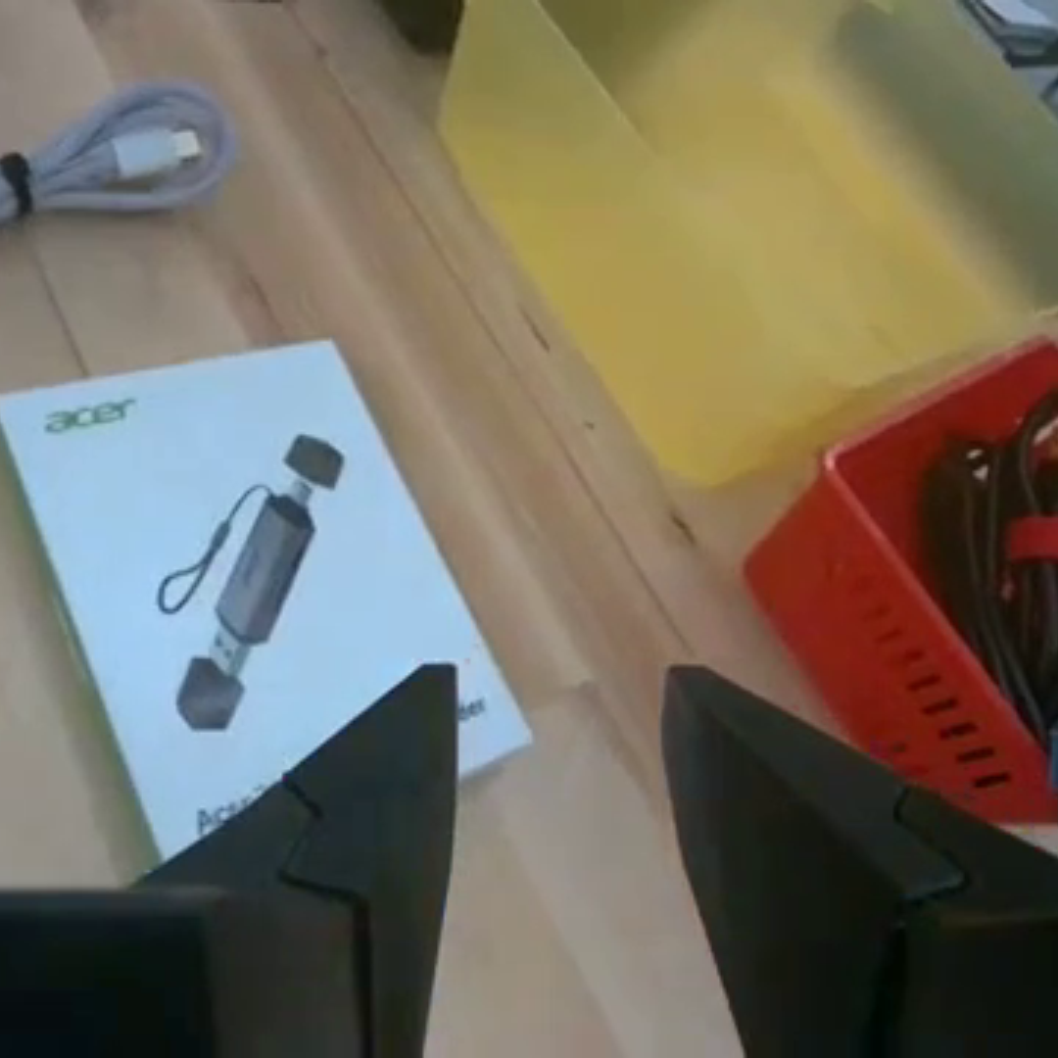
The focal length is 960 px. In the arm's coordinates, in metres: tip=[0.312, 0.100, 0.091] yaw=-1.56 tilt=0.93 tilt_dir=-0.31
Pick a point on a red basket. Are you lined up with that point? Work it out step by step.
Red basket: at (833, 571)
Where the gripper would land if lowered straight down: (308, 858)
Gap right in the image ≈ 0.127 m
Gap up in the image ≈ 0.078 m
Image right, in the arm's axes = (cos(yaw), sin(yaw)) = (cos(-1.56), sin(-1.56)) = (0.011, -1.000)
Image up, in the arm's axes = (-sin(yaw), cos(yaw)) = (1.000, 0.011)
Move = gap right × image right + gap up × image up = 0.127 × (0.011, -1.000) + 0.078 × (1.000, 0.011) = (0.079, -0.126) m
Target = tip + move = (0.312, 0.100) + (0.079, -0.126) = (0.391, -0.026) m
Distance to move = √(0.079² + (-0.126)²) = 0.149 m
Lined up (within 0.02 m)? 0.149 ≥ 0.02, so no
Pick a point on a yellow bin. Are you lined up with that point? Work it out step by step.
Yellow bin: at (806, 210)
Where the gripper would land if lowered straight down: (308, 858)
Gap right in the image ≈ 0.197 m
Gap up in the image ≈ 0.287 m
Image right, in the arm's axes = (cos(yaw), sin(yaw)) = (cos(-1.56), sin(-1.56)) = (0.011, -1.000)
Image up, in the arm's axes = (-sin(yaw), cos(yaw)) = (1.000, 0.011)
Move = gap right × image right + gap up × image up = 0.197 × (0.011, -1.000) + 0.287 × (1.000, 0.011) = (0.289, -0.194) m
Target = tip + move = (0.312, 0.100) + (0.289, -0.194) = (0.601, -0.094) m
Distance to move = √(0.289² + (-0.194)²) = 0.348 m
Lined up (within 0.02 m)? 0.348 ≥ 0.02, so no
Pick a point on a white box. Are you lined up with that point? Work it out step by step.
White box: at (148, 451)
Where the gripper would land if lowered straight down: (308, 858)
Gap right in the image ≈ -0.048 m
Gap up in the image ≈ 0.082 m
Image right, in the arm's axes = (cos(yaw), sin(yaw)) = (cos(-1.56), sin(-1.56)) = (0.011, -1.000)
Image up, in the arm's axes = (-sin(yaw), cos(yaw)) = (1.000, 0.011)
Move = gap right × image right + gap up × image up = -0.048 × (0.011, -1.000) + 0.082 × (1.000, 0.011) = (0.081, 0.049) m
Target = tip + move = (0.312, 0.100) + (0.081, 0.049) = (0.393, 0.149) m
Distance to move = √(0.081² + 0.049²) = 0.095 m
Lined up (within 0.02 m)? 0.095 ≥ 0.02, so no
